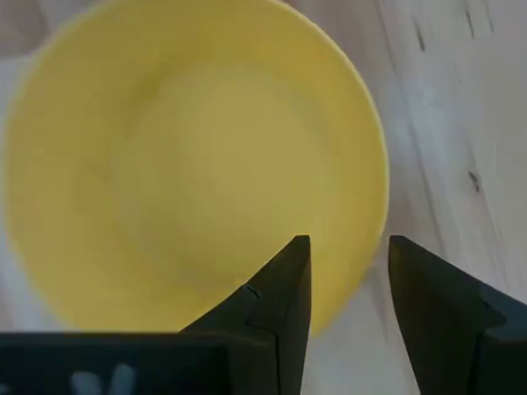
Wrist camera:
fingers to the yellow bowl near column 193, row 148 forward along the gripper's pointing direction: 5.9 cm
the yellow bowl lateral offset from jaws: Left: 6.0 cm
